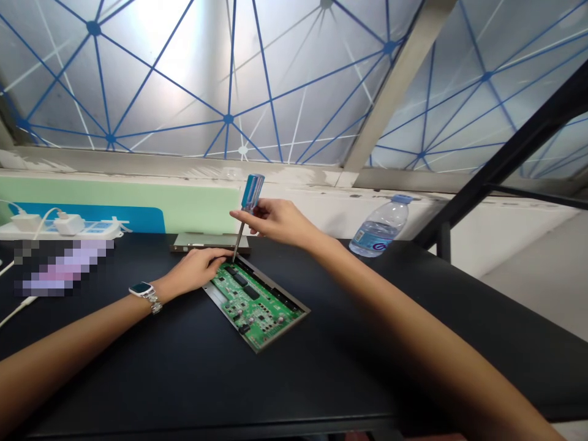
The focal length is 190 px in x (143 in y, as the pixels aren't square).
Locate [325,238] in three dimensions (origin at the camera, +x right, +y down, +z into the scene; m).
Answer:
(0.036, 0.030, 0.273)

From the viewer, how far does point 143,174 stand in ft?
1.284

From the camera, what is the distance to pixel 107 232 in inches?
12.97

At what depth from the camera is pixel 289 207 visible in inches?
11.03

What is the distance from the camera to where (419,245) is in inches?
27.76

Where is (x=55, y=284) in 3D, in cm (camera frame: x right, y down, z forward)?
(-31.5, 11.8, 17.7)

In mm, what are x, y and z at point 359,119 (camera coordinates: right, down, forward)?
(139, -311, 513)

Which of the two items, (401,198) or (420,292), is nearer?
(401,198)

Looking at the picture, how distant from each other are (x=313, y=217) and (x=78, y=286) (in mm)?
562

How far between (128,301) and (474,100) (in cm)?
93.1

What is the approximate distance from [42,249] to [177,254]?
0.952ft

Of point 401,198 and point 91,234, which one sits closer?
point 91,234

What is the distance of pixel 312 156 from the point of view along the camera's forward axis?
53.4 cm

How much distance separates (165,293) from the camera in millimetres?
230

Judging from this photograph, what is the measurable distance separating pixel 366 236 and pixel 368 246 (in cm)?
2.9

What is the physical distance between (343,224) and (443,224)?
252 millimetres

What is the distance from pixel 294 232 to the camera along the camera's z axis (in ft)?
0.872

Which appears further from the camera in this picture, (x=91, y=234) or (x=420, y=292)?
(x=420, y=292)

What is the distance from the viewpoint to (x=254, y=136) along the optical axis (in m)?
0.444

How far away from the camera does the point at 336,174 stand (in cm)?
58.0

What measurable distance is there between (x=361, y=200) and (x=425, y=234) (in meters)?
0.262
